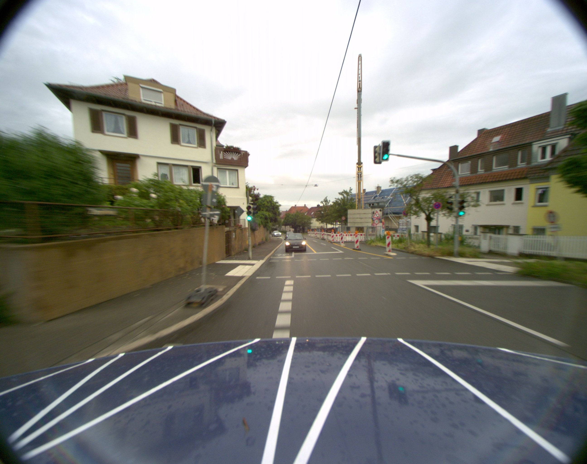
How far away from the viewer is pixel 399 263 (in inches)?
407

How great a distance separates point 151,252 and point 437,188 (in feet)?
80.0

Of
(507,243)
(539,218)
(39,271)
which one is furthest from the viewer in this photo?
(539,218)

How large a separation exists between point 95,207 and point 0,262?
166 centimetres

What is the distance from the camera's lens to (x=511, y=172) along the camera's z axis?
55.0 feet

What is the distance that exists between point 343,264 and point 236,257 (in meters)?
6.97

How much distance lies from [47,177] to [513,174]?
25745 millimetres

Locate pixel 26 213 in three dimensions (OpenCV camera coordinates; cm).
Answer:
(-429, -34, 330)

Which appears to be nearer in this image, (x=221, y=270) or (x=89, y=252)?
(x=89, y=252)

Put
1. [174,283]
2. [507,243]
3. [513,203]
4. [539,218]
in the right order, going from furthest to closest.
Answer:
1. [513,203]
2. [539,218]
3. [507,243]
4. [174,283]

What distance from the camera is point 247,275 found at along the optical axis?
321 inches

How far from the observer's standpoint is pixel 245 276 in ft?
25.9

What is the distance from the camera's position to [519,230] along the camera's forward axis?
16.3m

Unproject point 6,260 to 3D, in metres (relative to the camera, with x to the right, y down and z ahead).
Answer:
(-4.36, 0.39, 3.12)

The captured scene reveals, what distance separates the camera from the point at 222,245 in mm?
11091

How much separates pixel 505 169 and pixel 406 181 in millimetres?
11604

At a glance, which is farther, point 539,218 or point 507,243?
point 539,218

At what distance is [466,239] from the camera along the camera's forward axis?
16.5 meters

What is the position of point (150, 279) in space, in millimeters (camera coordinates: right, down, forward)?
(-3991, 1235, 5696)

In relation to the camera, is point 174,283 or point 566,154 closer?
point 174,283

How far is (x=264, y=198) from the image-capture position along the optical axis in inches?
1257

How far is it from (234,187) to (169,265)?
37.2 ft

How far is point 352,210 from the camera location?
28388 mm
